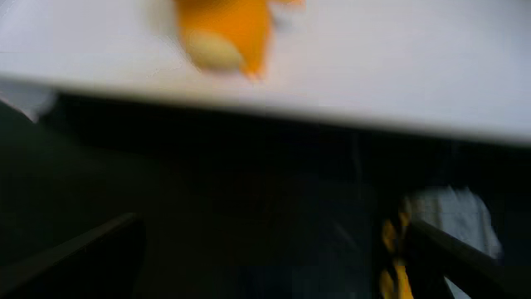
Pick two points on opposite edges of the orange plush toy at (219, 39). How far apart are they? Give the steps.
Physical size ≈ 6.1 cm
Endpoints: (180, 39), (269, 39)
Size in the image = 269 − 180 = 89 px
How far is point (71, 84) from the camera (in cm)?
22.8
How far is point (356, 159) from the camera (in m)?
0.278
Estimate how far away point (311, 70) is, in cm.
21.6
